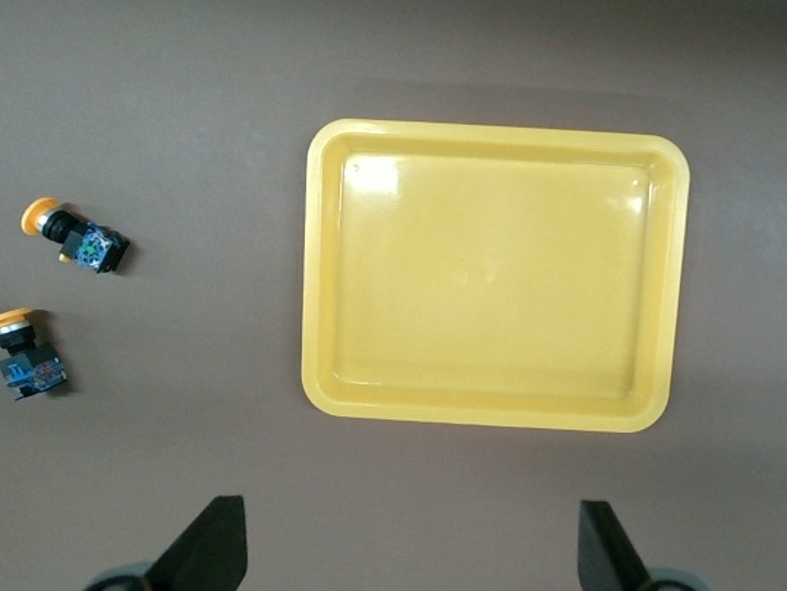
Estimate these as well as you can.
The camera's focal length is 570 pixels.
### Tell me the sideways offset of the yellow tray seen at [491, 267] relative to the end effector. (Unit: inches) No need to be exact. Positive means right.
+2

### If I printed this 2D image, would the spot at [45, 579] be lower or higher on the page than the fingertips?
lower

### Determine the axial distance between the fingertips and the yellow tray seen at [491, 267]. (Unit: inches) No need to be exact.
15

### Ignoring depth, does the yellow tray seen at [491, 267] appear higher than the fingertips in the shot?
yes

